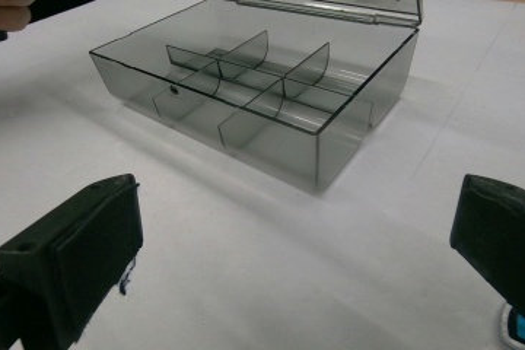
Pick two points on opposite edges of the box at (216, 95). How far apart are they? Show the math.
Actual size: about 19.8 cm
Opposite edges: (114, 95), (398, 95)
Size in the image = 398 - 114 = 284 px
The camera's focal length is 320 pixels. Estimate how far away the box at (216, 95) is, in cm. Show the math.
Distance = focal length * actual size / size in the image = 320 * 19.8 / 284 = 22.3 cm
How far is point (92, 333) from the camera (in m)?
0.12
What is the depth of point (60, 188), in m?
0.19
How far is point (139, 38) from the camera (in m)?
0.24
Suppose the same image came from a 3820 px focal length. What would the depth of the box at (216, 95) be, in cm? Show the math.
Distance = focal length * actual size / size in the image = 3820 * 19.8 / 284 = 266.3 cm
